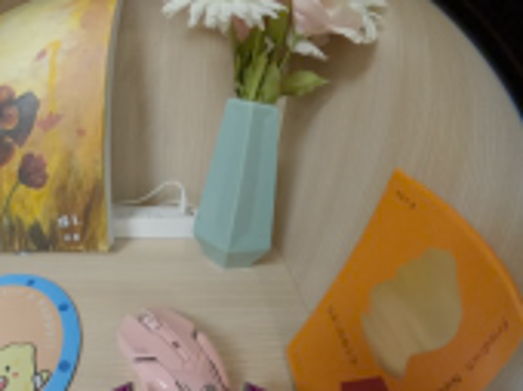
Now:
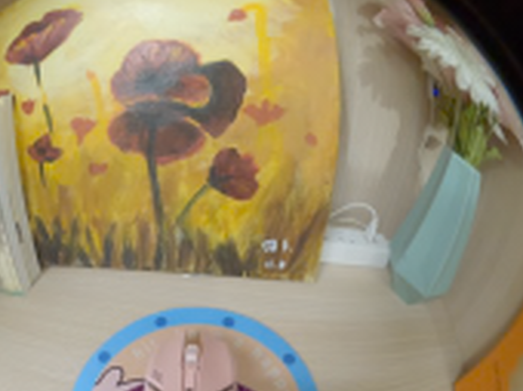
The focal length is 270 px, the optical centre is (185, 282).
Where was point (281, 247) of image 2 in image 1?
[72, 222]
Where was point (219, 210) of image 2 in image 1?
[26, 199]
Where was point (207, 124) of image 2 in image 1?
[16, 139]
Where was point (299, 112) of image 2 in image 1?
[72, 114]
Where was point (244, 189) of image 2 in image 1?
[39, 180]
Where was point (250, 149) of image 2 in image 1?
[41, 150]
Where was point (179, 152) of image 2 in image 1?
[2, 161]
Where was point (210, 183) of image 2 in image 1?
[19, 180]
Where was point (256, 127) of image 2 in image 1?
[44, 134]
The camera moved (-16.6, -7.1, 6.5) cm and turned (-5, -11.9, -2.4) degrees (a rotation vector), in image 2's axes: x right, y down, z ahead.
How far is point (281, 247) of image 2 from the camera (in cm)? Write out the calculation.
Match in image 1: (72, 222)
Lens distortion: too large to triangulate
Depth by eye ≈ 25.6 cm
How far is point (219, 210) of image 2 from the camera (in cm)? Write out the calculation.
Match in image 1: (26, 199)
Lens distortion: too large to triangulate
Depth by eye ≈ 24.6 cm
